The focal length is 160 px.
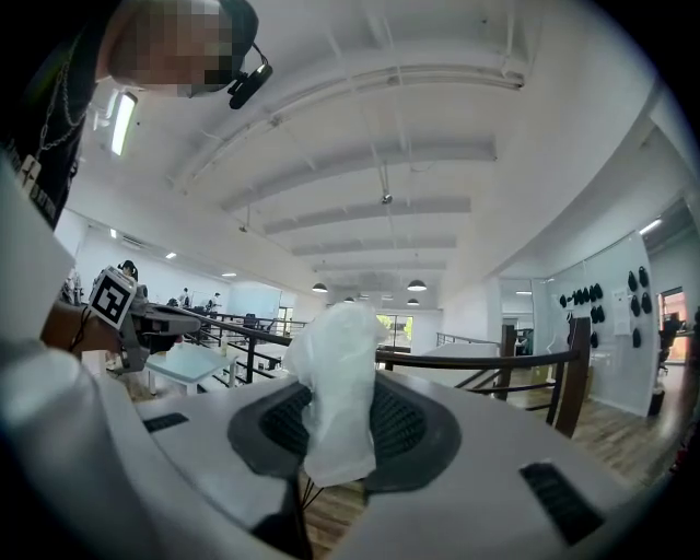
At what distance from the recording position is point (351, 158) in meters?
2.24

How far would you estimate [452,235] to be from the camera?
4070mm

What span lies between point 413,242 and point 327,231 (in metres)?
2.51

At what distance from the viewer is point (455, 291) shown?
446.5 centimetres

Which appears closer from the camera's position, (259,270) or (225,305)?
(259,270)

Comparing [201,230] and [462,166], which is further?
[201,230]

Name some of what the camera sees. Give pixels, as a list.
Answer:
- tissue (337,383)

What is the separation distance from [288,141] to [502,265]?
3694mm

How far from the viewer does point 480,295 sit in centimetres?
309.1

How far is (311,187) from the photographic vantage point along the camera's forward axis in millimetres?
2947

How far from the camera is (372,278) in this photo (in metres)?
7.23

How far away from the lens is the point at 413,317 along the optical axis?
6850mm

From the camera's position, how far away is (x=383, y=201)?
2.12 meters

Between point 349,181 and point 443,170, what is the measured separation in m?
1.65

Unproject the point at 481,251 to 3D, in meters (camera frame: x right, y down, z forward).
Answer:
(2.483, -0.586, 2.654)

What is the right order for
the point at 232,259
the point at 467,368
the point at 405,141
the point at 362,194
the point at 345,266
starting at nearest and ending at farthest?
the point at 467,368 < the point at 405,141 < the point at 362,194 < the point at 232,259 < the point at 345,266

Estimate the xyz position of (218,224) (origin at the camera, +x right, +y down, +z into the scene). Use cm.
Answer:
(-361.9, -155.0, 365.6)

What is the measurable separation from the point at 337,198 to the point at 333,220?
0.65 meters
